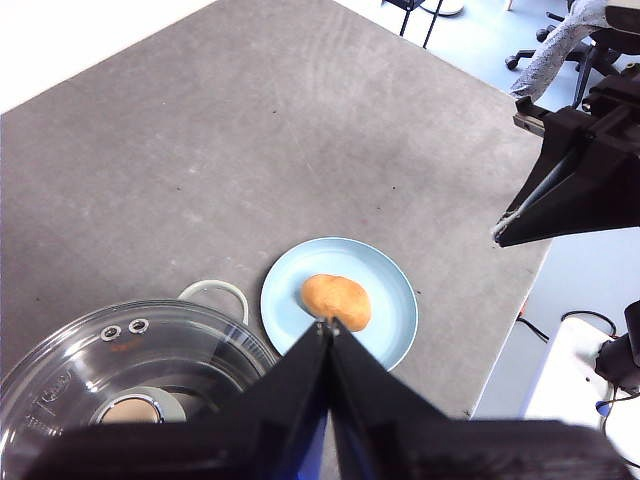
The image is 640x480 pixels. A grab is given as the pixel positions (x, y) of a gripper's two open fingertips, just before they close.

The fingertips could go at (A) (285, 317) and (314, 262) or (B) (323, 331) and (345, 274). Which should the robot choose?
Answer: B

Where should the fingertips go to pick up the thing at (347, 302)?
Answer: [[324, 333], [346, 273]]

